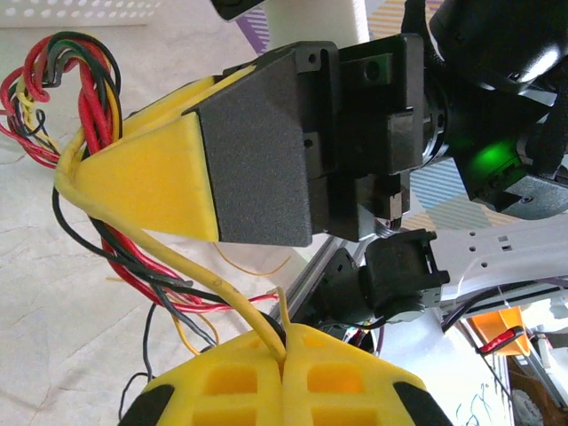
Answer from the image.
the camera and the spot at <370, 313> more than 200mm apart? True or false?
Answer:
true
If you stretched a string from the spot at <107, 390> straight to the spot at <484, 387>, how long would it be?
Answer:
roughly 760mm
Which one is less deep in the scene, the spot at <426, 89> or the spot at <413, 266>?
Answer:
the spot at <426, 89>
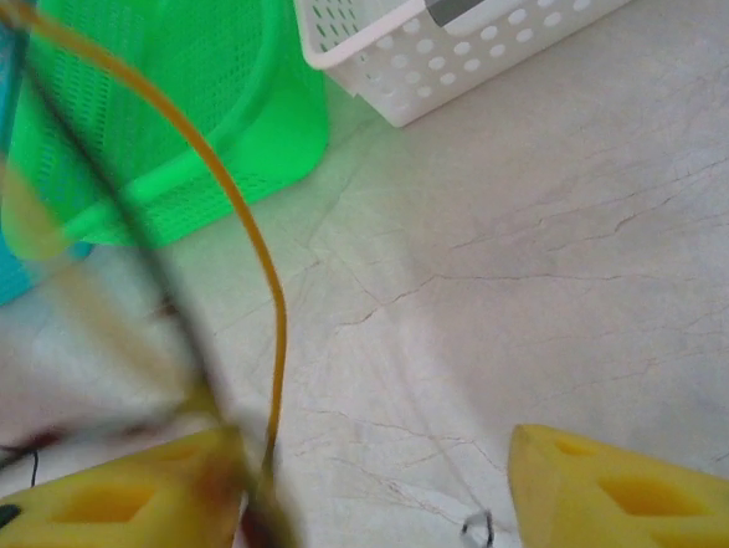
the camera and the spot at <625, 257> more than 530mm apart? True or false?
Answer:
false
If you stretched a string from the spot at <625, 257> straight to the spot at <118, 326>, how long would it be?
Answer:
roughly 379mm
Which one is less deep in the scene, the spot at <348, 380> or the spot at <528, 498>?
Answer:
the spot at <528, 498>
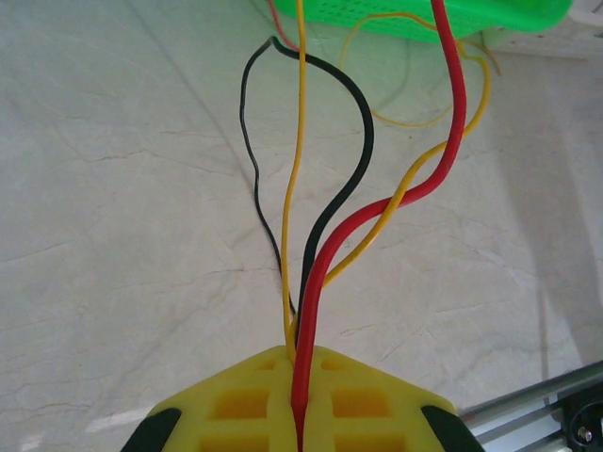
the camera and the spot at <167, 253> more than 100mm apart? True or false?
Answer:
true
If you stretched a string from the spot at <167, 253> straight to the spot at <290, 211>, how long would it be?
Answer:
roughly 93mm
Which one is less deep in the scene, the spot at <290, 211> or the spot at <316, 413>?
Answer:
the spot at <316, 413>
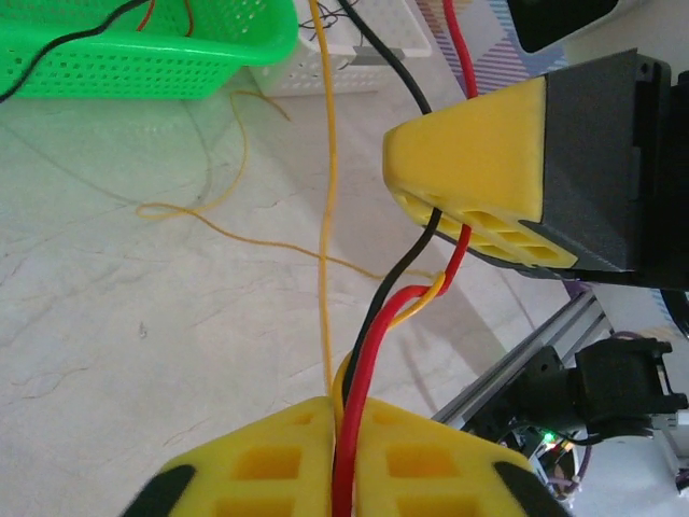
the camera and the spot at <179, 330> more than 590mm apart? True or false?
Answer:
false
If you stretched a string from the spot at <438, 360> straight to the spot at <179, 330>, how long would it be?
Answer:
roughly 257mm
Which one is less deep in the scene, the spot at <458, 355> or the spot at <113, 231>?
Answer:
the spot at <113, 231>
